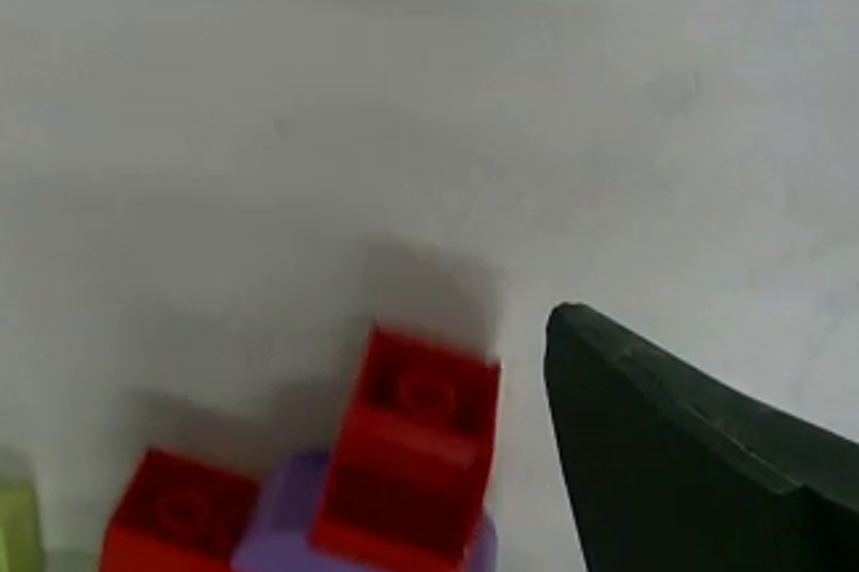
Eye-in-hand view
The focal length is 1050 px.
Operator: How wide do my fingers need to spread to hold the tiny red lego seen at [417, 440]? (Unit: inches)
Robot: 1.3 in
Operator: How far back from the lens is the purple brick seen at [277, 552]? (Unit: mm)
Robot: 242 mm
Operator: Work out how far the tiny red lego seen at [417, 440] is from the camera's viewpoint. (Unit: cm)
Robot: 22.5 cm
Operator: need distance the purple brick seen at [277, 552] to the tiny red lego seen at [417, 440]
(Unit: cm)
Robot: 4.6 cm
